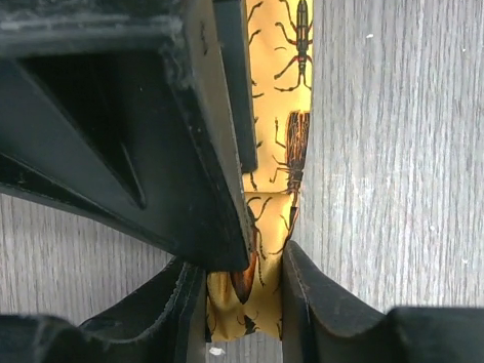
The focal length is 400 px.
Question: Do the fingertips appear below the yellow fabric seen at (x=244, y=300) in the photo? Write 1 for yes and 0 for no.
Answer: 0

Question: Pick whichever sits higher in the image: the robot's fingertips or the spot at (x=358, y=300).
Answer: the robot's fingertips

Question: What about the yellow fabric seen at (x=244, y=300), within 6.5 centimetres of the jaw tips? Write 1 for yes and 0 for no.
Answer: 1

